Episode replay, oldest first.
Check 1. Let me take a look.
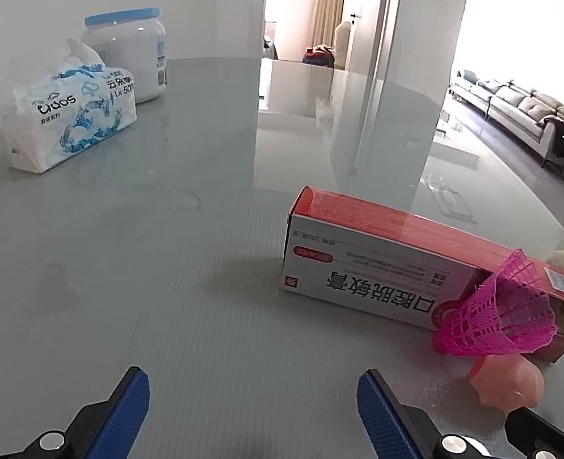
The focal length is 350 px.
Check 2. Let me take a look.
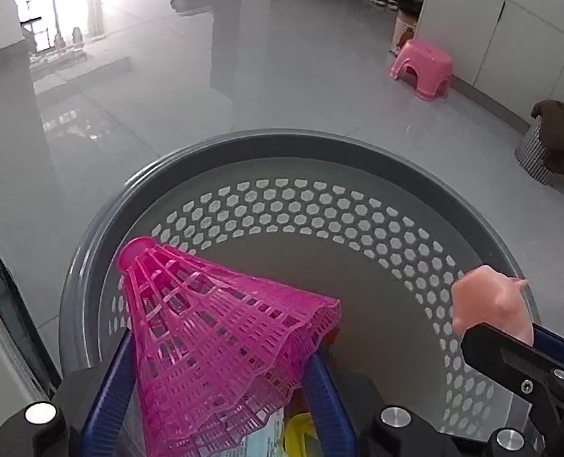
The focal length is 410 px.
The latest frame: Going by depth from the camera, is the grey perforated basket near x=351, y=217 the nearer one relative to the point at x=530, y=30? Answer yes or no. yes
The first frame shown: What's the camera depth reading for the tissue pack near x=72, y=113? 30.0 centimeters
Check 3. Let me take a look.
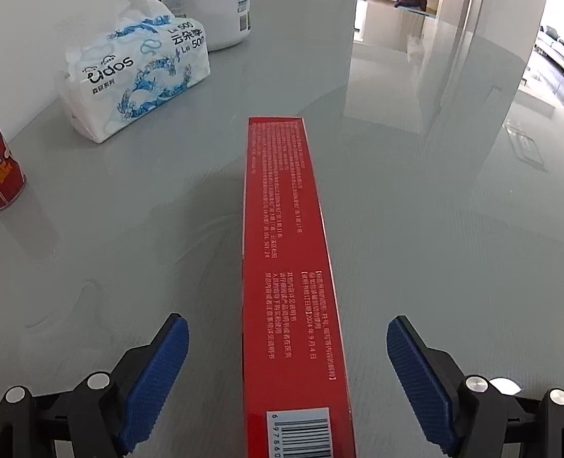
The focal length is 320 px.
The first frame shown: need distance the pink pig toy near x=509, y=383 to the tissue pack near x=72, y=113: 41.5 centimeters
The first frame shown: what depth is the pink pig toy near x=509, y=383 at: 13.1 centimeters
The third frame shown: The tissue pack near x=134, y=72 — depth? 24.6 centimeters
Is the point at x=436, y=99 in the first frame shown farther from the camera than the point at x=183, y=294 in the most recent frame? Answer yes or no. yes
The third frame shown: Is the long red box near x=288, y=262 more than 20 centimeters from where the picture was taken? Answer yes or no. no
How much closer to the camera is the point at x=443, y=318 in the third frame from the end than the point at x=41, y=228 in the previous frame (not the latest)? 85.7 centimeters
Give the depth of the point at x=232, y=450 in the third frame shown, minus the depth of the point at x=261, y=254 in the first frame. -10.7 centimeters
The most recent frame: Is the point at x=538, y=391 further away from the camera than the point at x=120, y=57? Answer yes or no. no
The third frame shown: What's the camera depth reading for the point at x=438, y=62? 41.0 centimeters
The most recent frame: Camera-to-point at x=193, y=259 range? 18.5 centimeters
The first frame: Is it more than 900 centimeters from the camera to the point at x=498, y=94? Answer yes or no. no
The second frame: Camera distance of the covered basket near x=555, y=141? 149.2 centimeters
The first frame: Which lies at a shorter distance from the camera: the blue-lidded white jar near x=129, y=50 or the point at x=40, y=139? the point at x=40, y=139
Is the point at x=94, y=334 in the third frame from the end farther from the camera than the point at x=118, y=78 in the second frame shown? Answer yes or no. no
